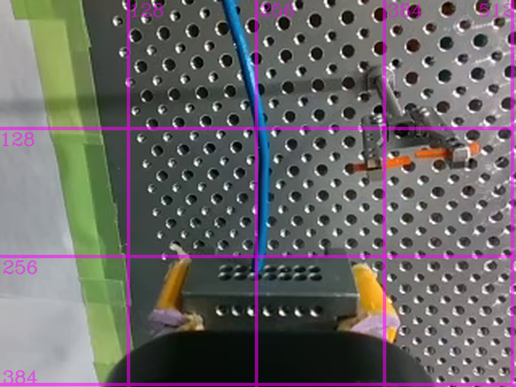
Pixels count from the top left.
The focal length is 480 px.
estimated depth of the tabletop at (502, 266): 0.356 metres
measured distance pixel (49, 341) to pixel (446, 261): 0.361 metres
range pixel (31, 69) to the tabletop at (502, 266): 0.371 metres
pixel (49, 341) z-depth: 0.457 metres
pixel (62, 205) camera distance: 0.396 metres
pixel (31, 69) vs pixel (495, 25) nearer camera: pixel (495, 25)
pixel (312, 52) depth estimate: 0.322 metres
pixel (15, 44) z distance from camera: 0.349 metres
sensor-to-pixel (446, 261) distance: 0.361 metres
